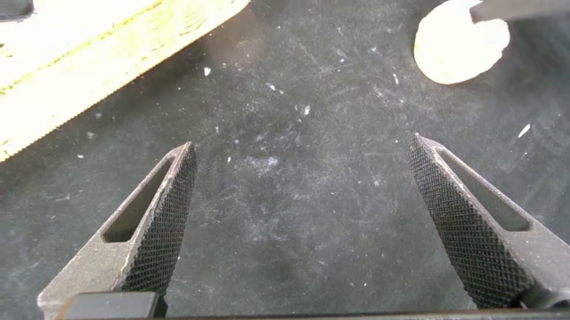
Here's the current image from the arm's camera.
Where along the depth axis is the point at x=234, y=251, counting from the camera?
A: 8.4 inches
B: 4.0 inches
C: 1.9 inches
A
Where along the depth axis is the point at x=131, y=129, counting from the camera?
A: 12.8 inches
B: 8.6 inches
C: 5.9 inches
B
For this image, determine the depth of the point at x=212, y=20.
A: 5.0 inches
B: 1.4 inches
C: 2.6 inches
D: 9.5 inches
D
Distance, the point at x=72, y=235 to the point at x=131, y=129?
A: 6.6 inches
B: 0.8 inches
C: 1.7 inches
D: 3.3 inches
D
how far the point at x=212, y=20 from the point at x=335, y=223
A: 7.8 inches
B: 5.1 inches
A
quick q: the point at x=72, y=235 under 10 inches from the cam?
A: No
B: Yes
B
